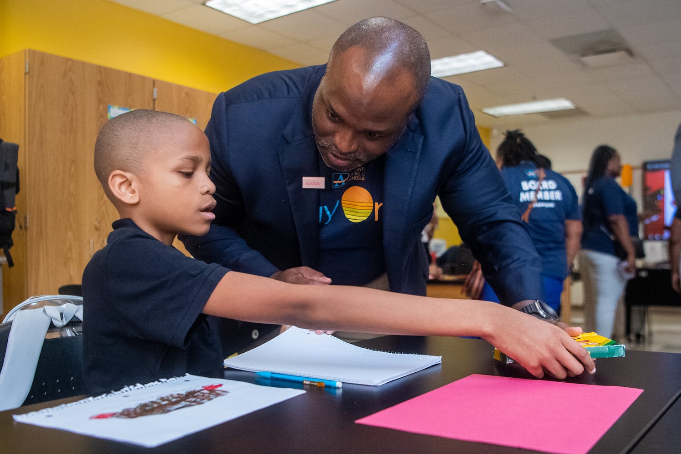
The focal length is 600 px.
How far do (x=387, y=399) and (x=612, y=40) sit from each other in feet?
18.6

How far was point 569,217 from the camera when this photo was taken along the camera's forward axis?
3516 mm

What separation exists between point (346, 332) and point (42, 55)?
316 cm

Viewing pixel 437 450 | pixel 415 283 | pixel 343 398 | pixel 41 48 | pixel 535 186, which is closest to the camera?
pixel 437 450

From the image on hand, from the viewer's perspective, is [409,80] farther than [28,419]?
Yes

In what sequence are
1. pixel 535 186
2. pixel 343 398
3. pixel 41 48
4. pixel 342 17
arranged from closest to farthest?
pixel 343 398 → pixel 535 186 → pixel 41 48 → pixel 342 17

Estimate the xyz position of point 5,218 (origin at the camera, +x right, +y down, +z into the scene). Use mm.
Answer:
(-1767, -44, 3180)

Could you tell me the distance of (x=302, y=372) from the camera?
33.2 inches

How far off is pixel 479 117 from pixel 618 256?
4663 millimetres

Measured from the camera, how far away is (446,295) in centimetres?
379

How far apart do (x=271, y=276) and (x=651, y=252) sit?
22.3ft

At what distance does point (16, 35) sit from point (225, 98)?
3327 mm

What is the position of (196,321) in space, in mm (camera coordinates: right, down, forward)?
(-197, 129, 824)

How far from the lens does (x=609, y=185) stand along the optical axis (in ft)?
14.4

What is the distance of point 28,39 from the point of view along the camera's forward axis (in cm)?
405

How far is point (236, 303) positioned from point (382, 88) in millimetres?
472

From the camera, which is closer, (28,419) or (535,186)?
(28,419)

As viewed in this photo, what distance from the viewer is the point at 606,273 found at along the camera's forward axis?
443 centimetres

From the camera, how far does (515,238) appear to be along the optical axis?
1.34 m

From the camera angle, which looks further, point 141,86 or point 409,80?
point 141,86

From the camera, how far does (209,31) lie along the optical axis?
526cm

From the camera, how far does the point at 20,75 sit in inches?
141

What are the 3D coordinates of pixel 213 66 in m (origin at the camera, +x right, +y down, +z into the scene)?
(-1.13, -1.43, 5.36)
